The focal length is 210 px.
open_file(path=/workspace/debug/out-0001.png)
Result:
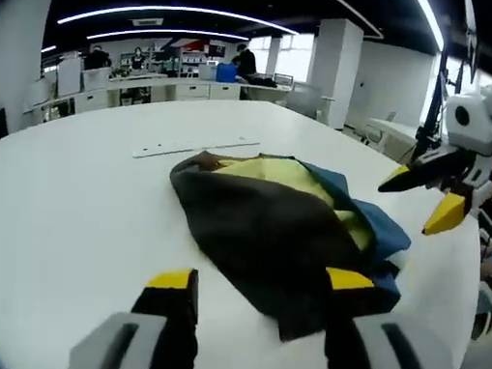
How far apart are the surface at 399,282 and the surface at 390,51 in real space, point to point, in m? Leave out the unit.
5.42
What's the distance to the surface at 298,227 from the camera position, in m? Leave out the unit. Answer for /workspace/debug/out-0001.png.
0.17
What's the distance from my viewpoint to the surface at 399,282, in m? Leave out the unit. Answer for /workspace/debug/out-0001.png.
0.17
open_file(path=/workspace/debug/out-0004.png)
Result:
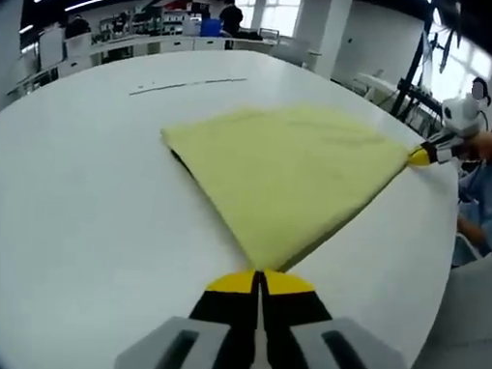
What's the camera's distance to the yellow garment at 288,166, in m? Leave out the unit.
0.22
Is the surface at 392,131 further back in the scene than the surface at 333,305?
yes
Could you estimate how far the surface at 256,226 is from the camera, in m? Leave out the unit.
0.16
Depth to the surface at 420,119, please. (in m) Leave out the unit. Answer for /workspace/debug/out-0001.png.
3.01
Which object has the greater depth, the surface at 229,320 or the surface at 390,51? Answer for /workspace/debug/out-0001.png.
surface at 390,51
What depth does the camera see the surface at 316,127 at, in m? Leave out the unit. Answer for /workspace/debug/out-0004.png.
0.30
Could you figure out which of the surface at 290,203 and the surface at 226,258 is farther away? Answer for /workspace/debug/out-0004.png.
surface at 290,203
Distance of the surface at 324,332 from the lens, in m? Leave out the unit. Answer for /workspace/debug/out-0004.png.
0.05
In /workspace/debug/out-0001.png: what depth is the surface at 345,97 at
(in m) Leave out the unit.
3.81
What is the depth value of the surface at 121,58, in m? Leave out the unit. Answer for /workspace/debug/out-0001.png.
4.33
